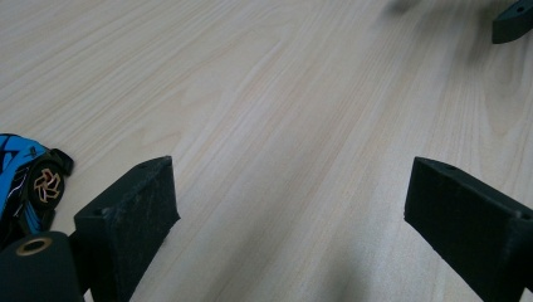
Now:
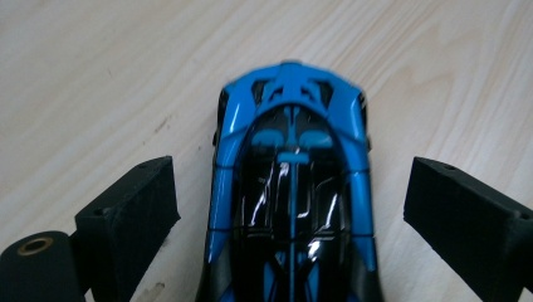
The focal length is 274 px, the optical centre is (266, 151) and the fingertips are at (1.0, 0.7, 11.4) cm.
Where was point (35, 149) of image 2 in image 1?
out of view
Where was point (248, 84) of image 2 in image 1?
out of view
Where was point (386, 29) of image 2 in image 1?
[138, 95]
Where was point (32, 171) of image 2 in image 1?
out of view
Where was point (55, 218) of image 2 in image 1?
out of view
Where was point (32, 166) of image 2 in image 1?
out of view
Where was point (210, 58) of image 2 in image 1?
out of view
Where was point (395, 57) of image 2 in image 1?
[135, 120]
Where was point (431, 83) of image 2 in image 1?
[160, 142]
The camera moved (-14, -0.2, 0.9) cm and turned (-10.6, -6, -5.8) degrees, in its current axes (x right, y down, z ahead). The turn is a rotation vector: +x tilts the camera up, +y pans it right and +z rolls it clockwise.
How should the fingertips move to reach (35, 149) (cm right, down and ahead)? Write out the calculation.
In image 1: out of view, so can't triangulate
Depth ≈ 15.3 cm
Right of the camera ≈ -13.1 cm
Down from the camera ≈ -0.1 cm
From the fingertips = (right, down, depth) - fingertips = (-13.1, -0.1, 15.3) - (1.0, 0.7, 11.4) = (-14.1, -0.8, 3.9) cm
Is that point where the fingertips would close? no
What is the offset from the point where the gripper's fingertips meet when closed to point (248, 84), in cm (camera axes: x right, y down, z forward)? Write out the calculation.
In image 1: out of view, so can't triangulate
Depth ≈ 11.9 cm
Right of the camera = (x - centre x) * depth / focal length = (248 - 266) * 11.9 / 274 = -0.8 cm
Down from the camera = (y - centre y) * depth / focal length = (84 - 151) * 11.9 / 274 = -2.9 cm
From the fingertips = (right, down, depth) - fingertips = (-0.8, -2.9, 11.9) - (1.0, 0.7, 11.4) = (-1.8, -3.6, 0.5) cm
Is that point where the fingertips would close? no
